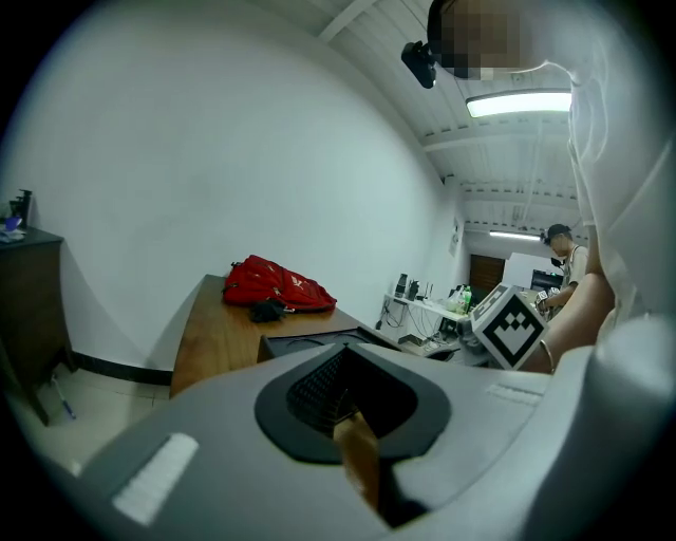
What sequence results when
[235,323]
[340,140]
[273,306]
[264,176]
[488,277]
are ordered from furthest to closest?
[488,277], [340,140], [264,176], [273,306], [235,323]

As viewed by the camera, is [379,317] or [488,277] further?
[488,277]

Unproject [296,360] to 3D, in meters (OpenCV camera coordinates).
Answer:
(-0.026, 0.053, 0.084)

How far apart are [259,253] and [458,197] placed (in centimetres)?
309.0

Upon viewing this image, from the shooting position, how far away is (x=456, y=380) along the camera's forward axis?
55 mm

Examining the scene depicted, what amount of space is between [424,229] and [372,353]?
7.297 ft

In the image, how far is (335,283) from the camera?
3.863ft

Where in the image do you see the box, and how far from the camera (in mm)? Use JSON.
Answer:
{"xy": [318, 341], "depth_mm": 282}

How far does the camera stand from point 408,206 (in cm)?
161.4

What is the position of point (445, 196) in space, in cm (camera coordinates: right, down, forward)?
(171.8, -122.0, 221.5)

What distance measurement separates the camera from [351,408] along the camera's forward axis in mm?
181

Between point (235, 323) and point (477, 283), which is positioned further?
point (477, 283)

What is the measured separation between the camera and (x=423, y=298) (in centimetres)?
163.0

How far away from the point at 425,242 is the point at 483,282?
441.8 centimetres

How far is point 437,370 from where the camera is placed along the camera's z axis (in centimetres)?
6.6

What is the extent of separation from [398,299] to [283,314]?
126.8 cm

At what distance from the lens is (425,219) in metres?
1.92

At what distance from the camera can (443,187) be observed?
2235mm
